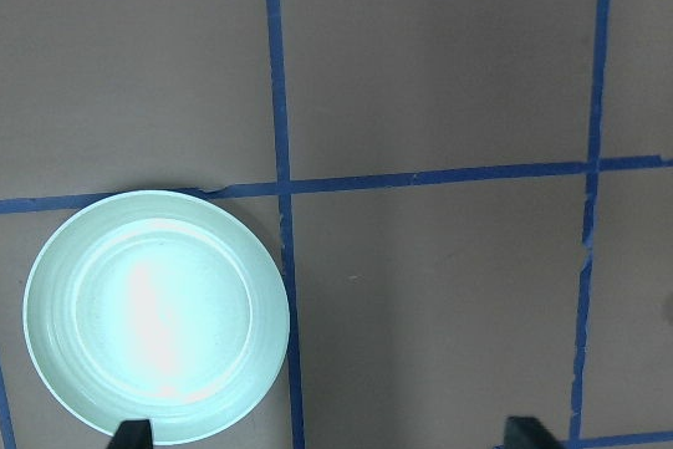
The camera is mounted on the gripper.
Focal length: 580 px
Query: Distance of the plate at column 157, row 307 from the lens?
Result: ~0.452 m
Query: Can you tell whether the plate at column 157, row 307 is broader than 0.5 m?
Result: no
